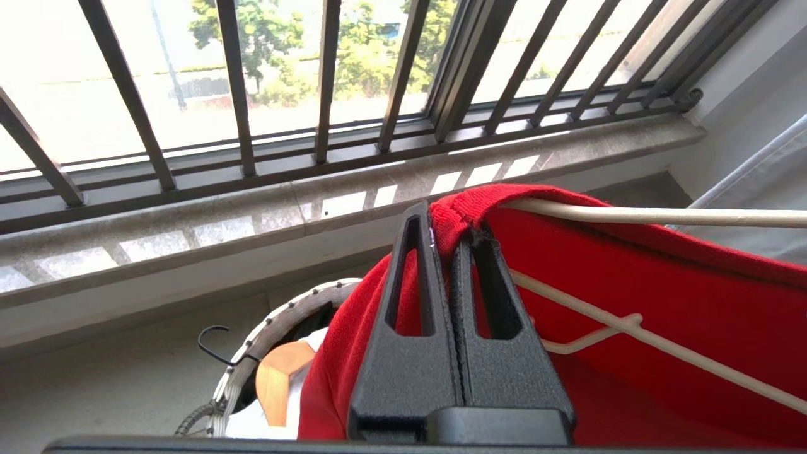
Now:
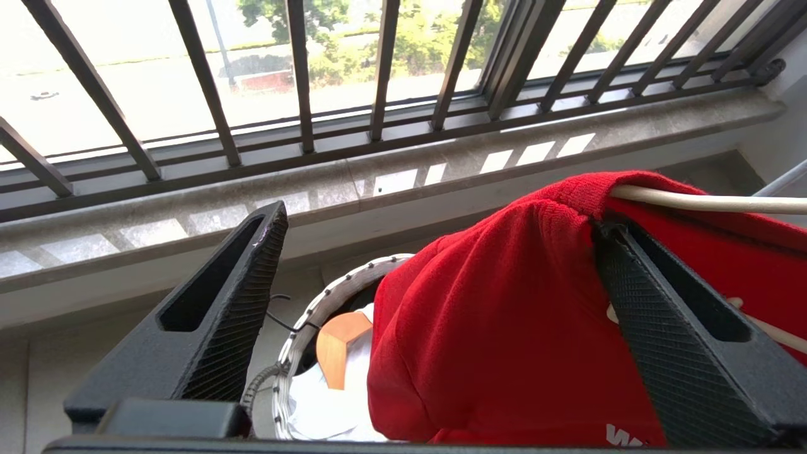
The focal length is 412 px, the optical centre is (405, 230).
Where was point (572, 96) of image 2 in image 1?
[514, 120]
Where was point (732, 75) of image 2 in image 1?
[659, 102]
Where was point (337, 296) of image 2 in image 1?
[280, 325]
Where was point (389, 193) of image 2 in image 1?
[336, 216]
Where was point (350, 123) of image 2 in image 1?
[293, 145]
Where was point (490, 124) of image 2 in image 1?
[436, 146]
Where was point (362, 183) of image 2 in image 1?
[308, 207]
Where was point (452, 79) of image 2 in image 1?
[396, 102]
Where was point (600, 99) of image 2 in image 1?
[541, 123]
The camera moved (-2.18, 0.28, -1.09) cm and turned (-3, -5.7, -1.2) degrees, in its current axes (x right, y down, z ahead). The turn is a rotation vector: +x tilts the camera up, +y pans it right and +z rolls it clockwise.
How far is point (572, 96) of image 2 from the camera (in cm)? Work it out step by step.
Match in image 1: (514, 120)
Lens distortion: small
With the camera's turn undone = (514, 120) rotated by (3, 5.7, 1.2) degrees = (564, 95)
Parallax in x = 564 − 572 = -8 px, too small to triangulate
Depth ≈ 91.8 cm
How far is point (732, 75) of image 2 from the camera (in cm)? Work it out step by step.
Match in image 1: (659, 102)
Lens distortion: small
With the camera's turn undone = (659, 102) rotated by (3, 5.7, 1.2) degrees = (728, 74)
Parallax in x = 728 − 732 = -4 px, too small to triangulate
Depth ≈ 105.0 cm
